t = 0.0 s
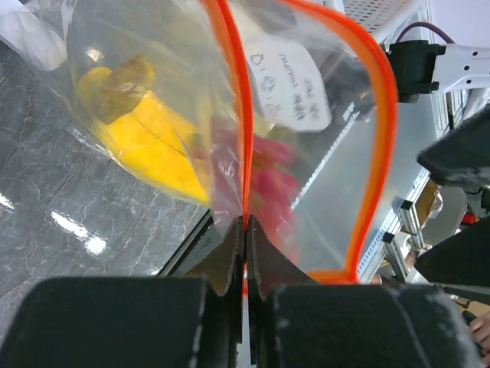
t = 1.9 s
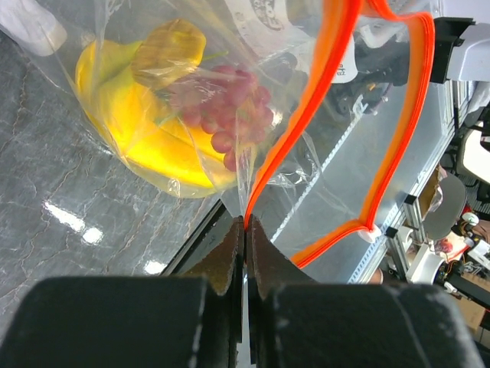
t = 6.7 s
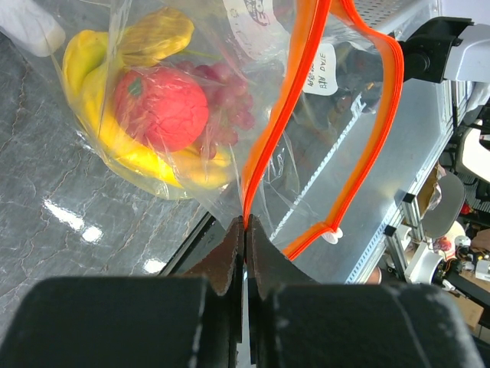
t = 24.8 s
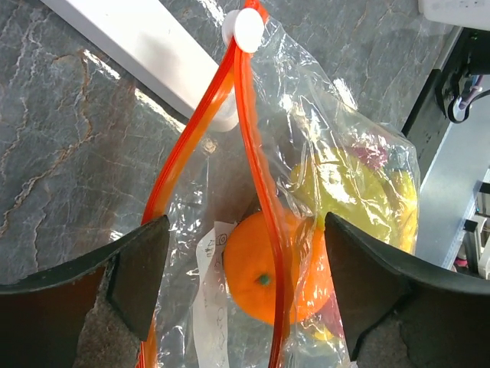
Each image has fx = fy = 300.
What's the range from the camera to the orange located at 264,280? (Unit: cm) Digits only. 18.8
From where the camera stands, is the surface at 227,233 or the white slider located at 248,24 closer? white slider located at 248,24
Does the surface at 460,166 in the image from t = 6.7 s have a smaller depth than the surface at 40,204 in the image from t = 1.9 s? No
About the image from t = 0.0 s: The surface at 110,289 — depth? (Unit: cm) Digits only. 3.3
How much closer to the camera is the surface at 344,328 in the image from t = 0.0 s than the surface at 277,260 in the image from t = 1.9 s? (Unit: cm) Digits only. 6.2
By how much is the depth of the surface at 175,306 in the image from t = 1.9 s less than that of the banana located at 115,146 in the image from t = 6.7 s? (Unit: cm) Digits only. 19.6
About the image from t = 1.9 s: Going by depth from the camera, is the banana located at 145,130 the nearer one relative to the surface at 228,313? No
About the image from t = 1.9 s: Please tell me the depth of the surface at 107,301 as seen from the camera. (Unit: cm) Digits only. 3.2
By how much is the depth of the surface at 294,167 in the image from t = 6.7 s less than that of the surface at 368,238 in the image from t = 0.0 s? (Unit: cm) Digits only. 27.1
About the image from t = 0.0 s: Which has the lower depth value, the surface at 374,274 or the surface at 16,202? surface at 16,202
